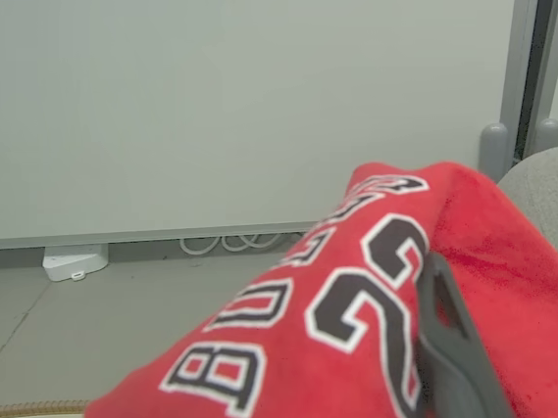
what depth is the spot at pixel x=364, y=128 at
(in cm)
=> Approx. 68.7cm.
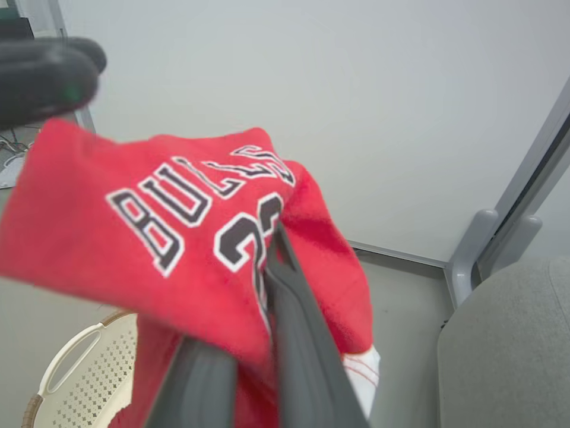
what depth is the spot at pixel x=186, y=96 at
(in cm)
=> Approx. 61.6cm.
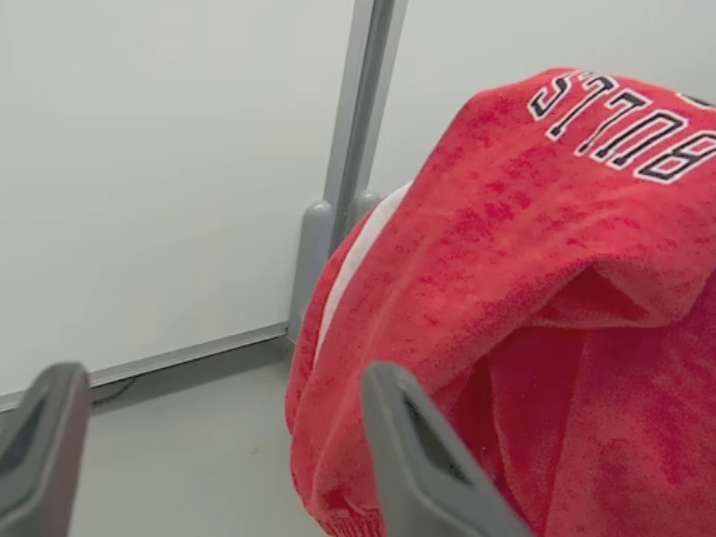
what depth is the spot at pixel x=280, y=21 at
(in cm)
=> Approx. 72.7cm.
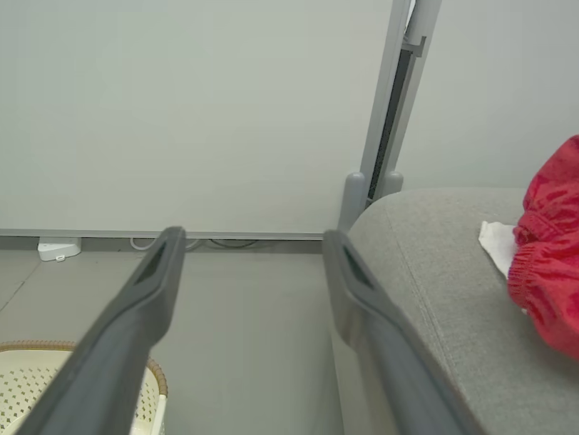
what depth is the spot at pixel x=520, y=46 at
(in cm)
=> Approx. 63.2cm.
